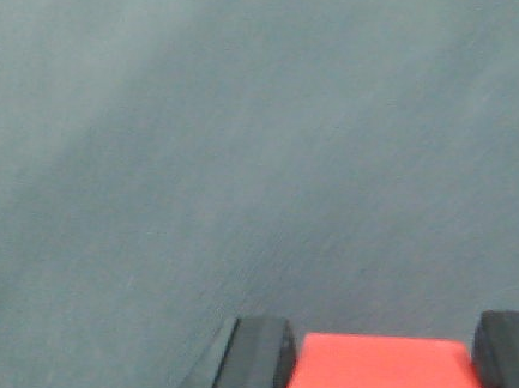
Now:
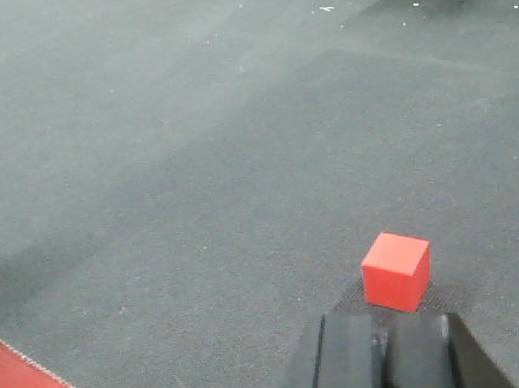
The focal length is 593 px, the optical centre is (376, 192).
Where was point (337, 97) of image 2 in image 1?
[254, 54]
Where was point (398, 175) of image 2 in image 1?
[333, 176]
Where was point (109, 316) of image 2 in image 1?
out of view
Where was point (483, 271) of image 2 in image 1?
[430, 312]
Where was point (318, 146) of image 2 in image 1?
[238, 135]
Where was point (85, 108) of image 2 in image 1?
out of view
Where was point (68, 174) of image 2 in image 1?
out of view
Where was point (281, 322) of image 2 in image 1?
out of view
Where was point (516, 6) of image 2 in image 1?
out of view
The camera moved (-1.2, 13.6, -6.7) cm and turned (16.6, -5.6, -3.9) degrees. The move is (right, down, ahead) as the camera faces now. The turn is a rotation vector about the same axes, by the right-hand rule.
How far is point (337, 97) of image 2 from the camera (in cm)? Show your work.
Match in image 1: (254, 54)
Lens distortion: small
Corrected for the turn = (254, 54) rotated by (-16.6, 5.6, 3.9) degrees = (320, 223)
Disparity in y = 223 - 97 = 126 px
Pixels from centre = 223 - 192 = 31 px
Depth = (focal length · move down - pixels from centre · move ahead) / disparity = (593 · 13.6 - 31 · (-6.7)) / 126 = (8064.8 - (-207.7)) / 126 = 8272.5 / 126 = 65.7 cm
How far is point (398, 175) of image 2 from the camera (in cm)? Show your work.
Match in image 1: (333, 176)
Lens distortion: small
Corrected for the turn = (333, 176) rotated by (-16.6, 5.6, 3.9) degrees = (386, 350)
Disparity in y = 350 - 175 = 175 px
Pixels from centre = 350 - 192 = 158 px
Depth = (focal length · move down - pixels from centre · move ahead) / disparity = (593 · 13.6 - 158 · (-6.7)) / 175 = (8064.8 - (-1058.6)) / 175 = 9123.4 / 175 = 52.1 cm
